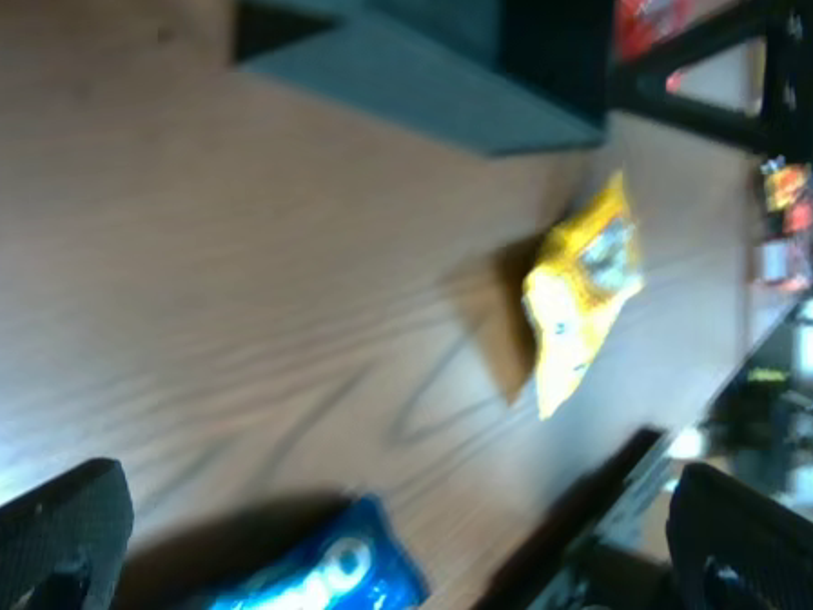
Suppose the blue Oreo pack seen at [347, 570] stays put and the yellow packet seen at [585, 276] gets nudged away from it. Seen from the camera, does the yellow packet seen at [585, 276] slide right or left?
right
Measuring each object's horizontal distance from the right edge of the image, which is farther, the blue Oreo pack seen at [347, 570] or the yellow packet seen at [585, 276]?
the blue Oreo pack
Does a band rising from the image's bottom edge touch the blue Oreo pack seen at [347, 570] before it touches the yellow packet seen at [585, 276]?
yes
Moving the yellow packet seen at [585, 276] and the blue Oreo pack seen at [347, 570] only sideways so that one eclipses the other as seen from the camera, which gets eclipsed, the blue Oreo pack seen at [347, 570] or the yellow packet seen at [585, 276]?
the yellow packet
